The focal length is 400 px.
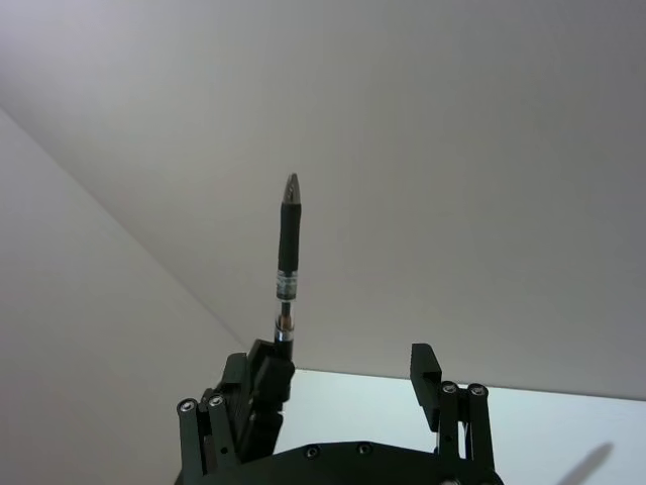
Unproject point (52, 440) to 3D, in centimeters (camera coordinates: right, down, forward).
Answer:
(-46.0, 34.0, 67.9)

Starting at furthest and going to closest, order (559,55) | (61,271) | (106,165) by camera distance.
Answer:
(61,271)
(106,165)
(559,55)

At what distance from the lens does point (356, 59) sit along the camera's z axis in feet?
0.974

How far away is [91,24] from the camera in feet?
1.410

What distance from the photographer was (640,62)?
0.212 meters

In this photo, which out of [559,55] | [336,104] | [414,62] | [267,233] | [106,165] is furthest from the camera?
[106,165]

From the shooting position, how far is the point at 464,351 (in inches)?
19.57

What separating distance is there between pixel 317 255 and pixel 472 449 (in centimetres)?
39.6

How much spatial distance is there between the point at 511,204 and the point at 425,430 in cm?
37.4

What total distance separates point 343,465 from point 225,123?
0.390m

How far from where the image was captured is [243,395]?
0.510 feet

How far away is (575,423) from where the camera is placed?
424 mm

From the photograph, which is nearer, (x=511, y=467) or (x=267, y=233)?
(x=511, y=467)

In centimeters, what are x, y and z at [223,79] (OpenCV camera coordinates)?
(-9.3, -15.9, 38.4)

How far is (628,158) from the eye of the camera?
0.807 ft

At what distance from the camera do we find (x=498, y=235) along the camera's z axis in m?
0.344

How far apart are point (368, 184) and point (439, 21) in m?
0.160

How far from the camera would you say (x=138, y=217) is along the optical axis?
2.471ft

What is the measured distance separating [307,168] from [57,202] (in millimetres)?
589

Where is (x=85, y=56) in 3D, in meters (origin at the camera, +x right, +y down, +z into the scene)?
(-0.284, -0.226, 0.476)

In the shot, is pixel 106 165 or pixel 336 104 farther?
pixel 106 165

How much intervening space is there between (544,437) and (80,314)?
76.7cm

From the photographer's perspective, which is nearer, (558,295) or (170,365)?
(558,295)
